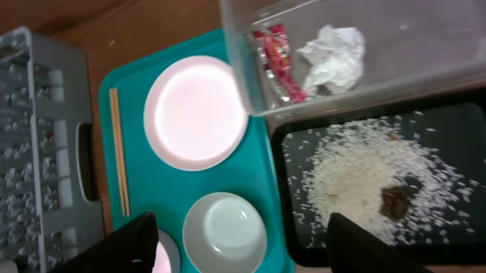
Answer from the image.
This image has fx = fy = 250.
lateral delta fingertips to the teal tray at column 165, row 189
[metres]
0.13 m to the left
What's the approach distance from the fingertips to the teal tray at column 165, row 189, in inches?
about 11 in
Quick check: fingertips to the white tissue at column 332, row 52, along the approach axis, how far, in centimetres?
about 25 cm
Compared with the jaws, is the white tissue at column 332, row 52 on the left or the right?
right
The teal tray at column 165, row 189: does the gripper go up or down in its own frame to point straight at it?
down
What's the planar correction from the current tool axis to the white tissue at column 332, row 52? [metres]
0.11 m to the right, 0.04 m up
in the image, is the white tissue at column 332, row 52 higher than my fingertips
yes
